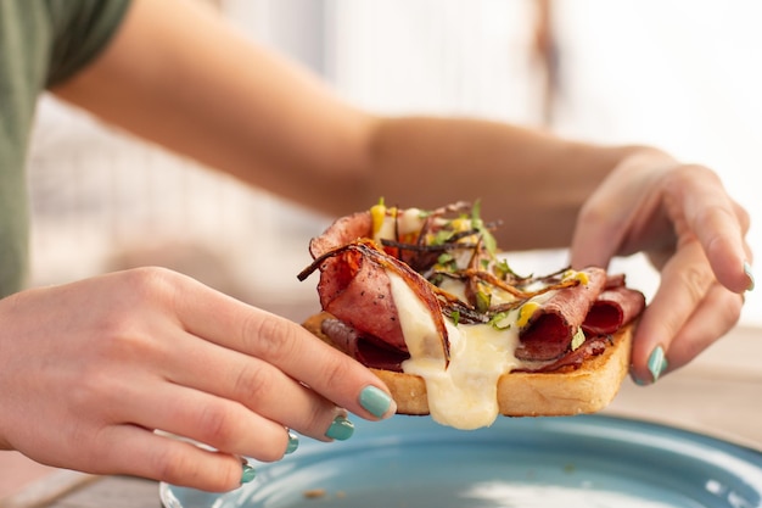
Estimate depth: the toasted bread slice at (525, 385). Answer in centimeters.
Estimated at 51.6 centimeters.

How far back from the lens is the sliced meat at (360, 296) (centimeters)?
The camera is 51.4 centimeters from the sliced meat at (360, 296).

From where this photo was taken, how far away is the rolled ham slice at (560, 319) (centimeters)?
It's about 51.5 centimeters away.

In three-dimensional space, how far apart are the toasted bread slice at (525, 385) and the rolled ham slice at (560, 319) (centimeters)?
Approximately 2.7 centimeters.

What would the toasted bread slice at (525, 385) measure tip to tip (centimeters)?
close to 11.5 centimeters

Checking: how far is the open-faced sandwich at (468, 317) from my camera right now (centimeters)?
52.3 centimeters, roughly.

